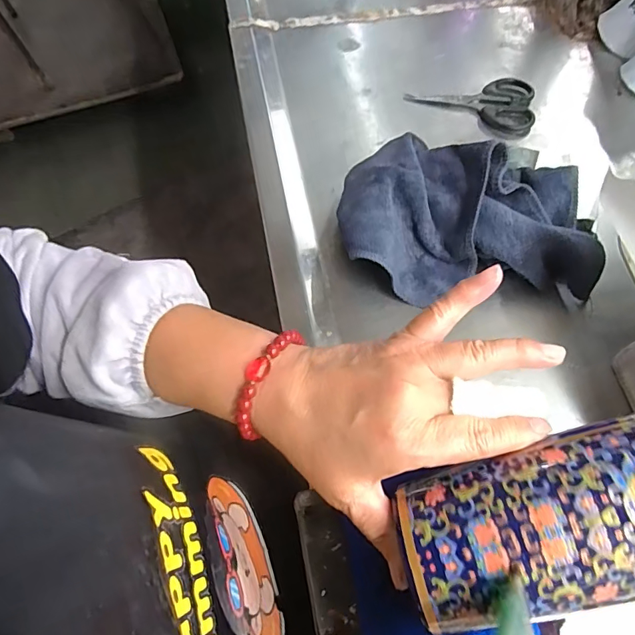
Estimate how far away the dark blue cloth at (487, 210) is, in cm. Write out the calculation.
Edges: (340, 239), (596, 234)
Physical span across the view ~ 21.9 cm
Span in the image = sqrt((596 - 340)**2 + (239 - 234)**2) = 256 px
Focal length ~ 460 px
Depth = focal length * physical span / span in the image = 460 * 21.9 / 256 = 39.4 cm
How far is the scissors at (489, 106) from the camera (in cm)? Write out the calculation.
Edges: (408, 94), (521, 138)
Physical span across the view ~ 12.7 cm
Span in the image = sqrt((521 - 408)**2 + (138 - 94)**2) = 121 px
Depth = focal length * physical span / span in the image = 460 * 12.7 / 121 = 48.3 cm
